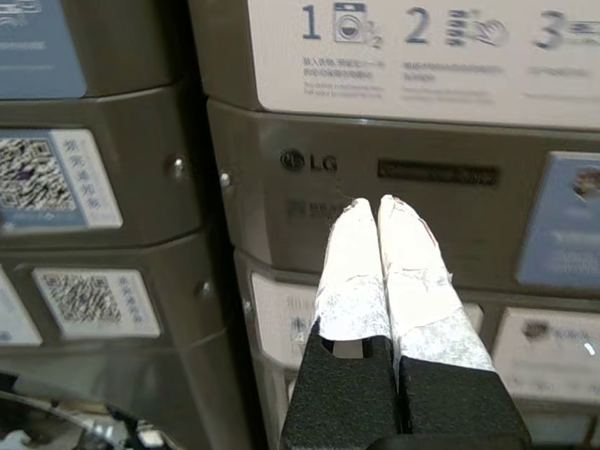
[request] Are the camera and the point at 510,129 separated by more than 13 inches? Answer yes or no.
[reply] no
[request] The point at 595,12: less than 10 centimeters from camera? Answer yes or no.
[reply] no
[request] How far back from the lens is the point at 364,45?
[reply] It's 25.9 centimeters away.
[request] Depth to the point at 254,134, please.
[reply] 31.3 centimeters from the camera.
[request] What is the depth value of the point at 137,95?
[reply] It's about 34.3 centimeters away.
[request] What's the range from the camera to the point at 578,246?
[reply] 30.0 centimeters, roughly.
